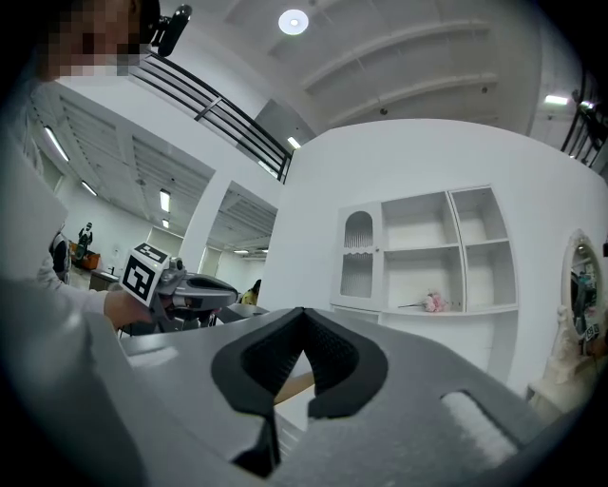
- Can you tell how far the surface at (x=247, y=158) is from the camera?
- Around 162.8 cm
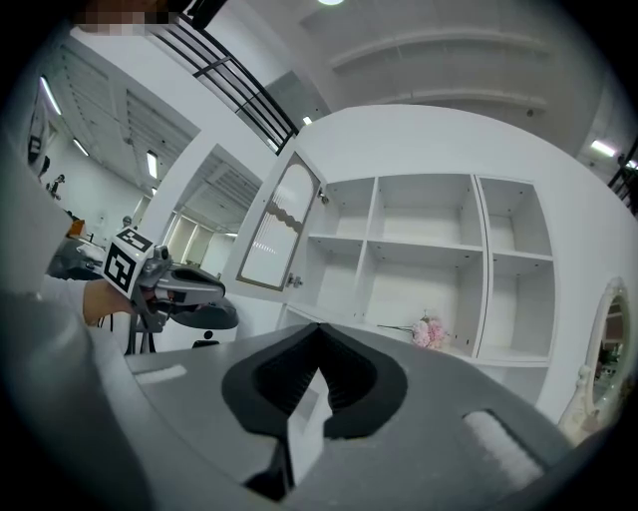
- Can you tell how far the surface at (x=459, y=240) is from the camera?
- Around 53.4 cm
